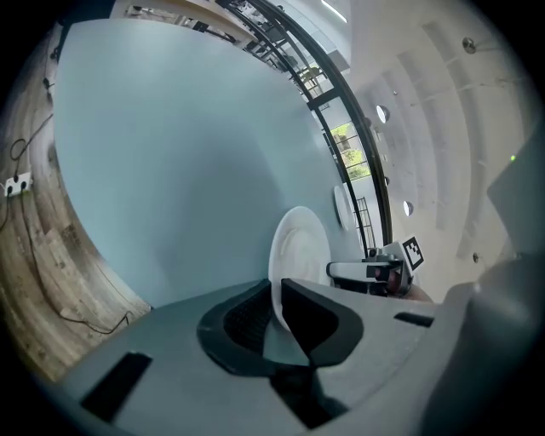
Q: Determine the distance from point column 360, row 282 to point column 331, row 209. (Unit: metres) Roughly is fine.
A: about 0.22 m
Q: Point column 360, row 282 is how far from the camera? (Unit: metres) Roughly is fine.
A: about 0.17 m
Q: Can you tell how far point column 347, row 106 is from the camera? (Unit: metres) Roughly is fine.
A: about 0.55 m
Q: How far is point column 320, row 186 from where the picture was taken? (Unit: metres) Roughly is fine.
A: about 0.32 m
Q: 0.092 m: is point column 365, row 267 farther than that from the camera? Answer yes or no.
A: yes
Q: What is the depth value of point column 375, row 115? (Unit: metres) Roughly is fine.
A: about 3.92 m
